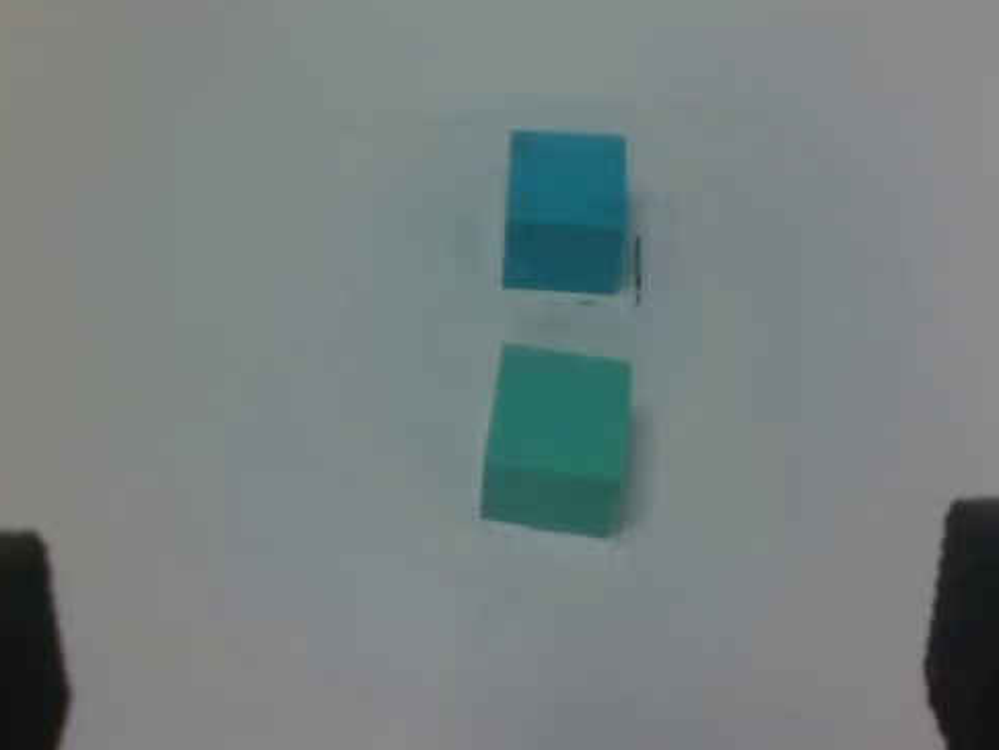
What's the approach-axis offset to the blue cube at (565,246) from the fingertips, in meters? 0.291
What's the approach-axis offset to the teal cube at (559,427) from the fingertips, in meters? 0.220
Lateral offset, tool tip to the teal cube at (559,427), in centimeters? right: 3.8
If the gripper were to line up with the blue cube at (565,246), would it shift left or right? right
